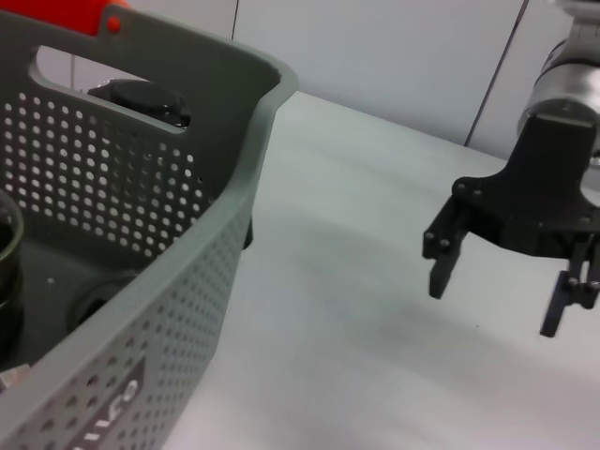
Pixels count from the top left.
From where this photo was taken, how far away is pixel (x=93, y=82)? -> 0.586 meters
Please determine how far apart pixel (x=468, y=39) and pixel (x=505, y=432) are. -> 0.552 meters
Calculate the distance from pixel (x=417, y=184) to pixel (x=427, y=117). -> 0.196 meters
